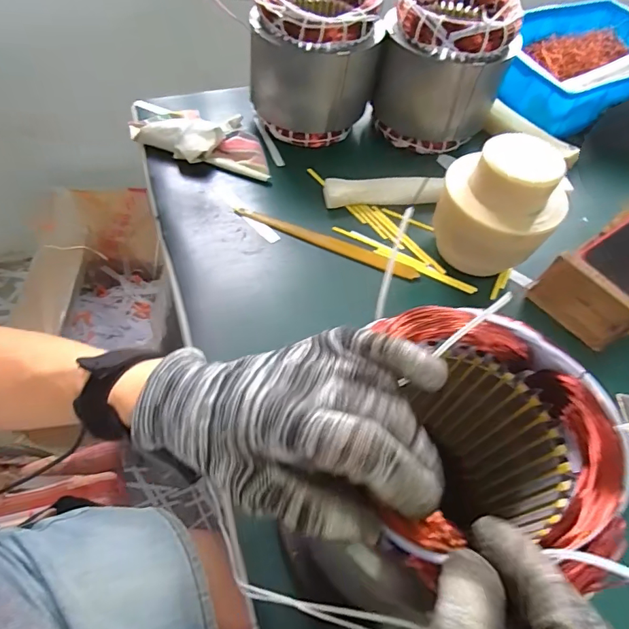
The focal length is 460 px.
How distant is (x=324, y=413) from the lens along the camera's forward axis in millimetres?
190

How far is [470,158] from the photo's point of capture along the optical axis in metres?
0.462

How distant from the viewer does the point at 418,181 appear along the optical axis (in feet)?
1.762

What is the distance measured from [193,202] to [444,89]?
1.071 ft

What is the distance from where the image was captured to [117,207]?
1.009m

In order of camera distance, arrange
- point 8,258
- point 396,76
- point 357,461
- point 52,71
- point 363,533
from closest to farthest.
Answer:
point 357,461 < point 363,533 < point 396,76 < point 8,258 < point 52,71

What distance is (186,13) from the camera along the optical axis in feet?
3.772

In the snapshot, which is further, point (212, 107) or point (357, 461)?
point (212, 107)

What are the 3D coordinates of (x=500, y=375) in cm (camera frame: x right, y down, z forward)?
(10.6, 3.4, 27.9)

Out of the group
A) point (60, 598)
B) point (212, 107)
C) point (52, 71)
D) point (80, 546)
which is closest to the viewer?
point (60, 598)

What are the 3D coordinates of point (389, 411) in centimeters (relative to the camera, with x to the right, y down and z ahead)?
(3.1, 3.9, 19.7)

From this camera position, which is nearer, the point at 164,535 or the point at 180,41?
the point at 164,535

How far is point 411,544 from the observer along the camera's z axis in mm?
199

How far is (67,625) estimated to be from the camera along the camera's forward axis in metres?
0.410

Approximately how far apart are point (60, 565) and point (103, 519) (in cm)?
7.1

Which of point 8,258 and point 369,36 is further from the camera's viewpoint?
point 8,258

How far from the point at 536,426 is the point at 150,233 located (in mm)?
887

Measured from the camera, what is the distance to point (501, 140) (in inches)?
16.77

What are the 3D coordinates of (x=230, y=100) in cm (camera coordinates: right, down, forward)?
(-11.9, -30.1, 61.5)

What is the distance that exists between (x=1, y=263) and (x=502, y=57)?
1259mm

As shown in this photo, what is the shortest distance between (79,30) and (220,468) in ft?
4.969

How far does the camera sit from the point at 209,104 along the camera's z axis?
611 millimetres

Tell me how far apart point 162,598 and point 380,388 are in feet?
1.270
